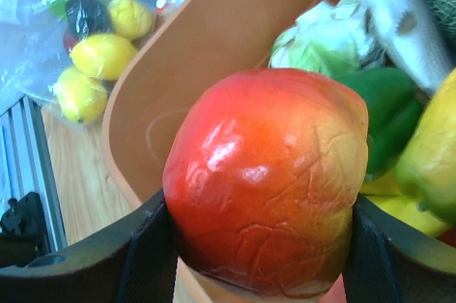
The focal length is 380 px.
To end up at the grey fish, does the peach-red fruit near (264, 174) have to move farther from the camera or closer to it? Answer: farther
Which way in the image, up or down, should the robot move the grey fish to put it at the peach-red fruit near (264, 174)? Answer: down
Would the gripper be moving away from the grey fish if it traveled left? Yes or no? Answer: yes
The peach-red fruit near (264, 174): which way does the grey fish have to move to get there, right or left? Answer: left
